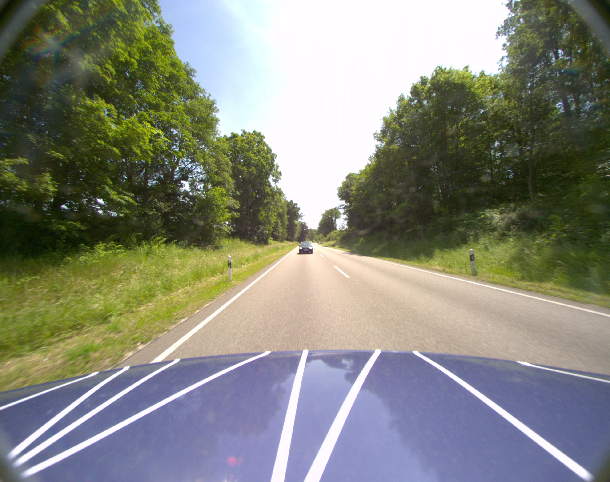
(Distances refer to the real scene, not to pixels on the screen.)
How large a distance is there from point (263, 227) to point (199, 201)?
21.8 m

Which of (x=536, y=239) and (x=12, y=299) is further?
(x=536, y=239)

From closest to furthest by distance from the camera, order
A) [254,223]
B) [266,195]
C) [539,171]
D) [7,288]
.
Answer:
[7,288] < [539,171] < [266,195] < [254,223]

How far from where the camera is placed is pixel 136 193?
50.6 ft

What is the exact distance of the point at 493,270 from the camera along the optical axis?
9.49m

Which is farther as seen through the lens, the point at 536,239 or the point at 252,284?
the point at 536,239

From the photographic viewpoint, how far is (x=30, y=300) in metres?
5.27

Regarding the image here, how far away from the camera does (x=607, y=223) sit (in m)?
9.99

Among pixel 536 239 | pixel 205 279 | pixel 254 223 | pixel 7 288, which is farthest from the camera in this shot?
pixel 254 223

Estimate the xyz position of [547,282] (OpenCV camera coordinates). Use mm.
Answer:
(8146, 1299, 7217)

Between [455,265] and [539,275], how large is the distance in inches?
222

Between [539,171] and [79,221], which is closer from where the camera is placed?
[79,221]

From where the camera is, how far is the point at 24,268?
21.0ft

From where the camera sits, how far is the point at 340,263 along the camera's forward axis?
15.2 metres

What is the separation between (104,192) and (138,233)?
565 cm

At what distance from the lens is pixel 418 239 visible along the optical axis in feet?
80.8

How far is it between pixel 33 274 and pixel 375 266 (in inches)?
557

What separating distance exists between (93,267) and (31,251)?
95.0 inches

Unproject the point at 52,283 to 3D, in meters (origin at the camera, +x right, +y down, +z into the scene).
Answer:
(-7.04, 1.10, 5.94)

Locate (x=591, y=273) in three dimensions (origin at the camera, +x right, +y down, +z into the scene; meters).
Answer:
(9.68, 1.04, 7.28)

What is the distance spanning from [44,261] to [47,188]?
288 cm

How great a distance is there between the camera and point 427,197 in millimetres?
25901

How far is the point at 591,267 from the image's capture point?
7357 mm
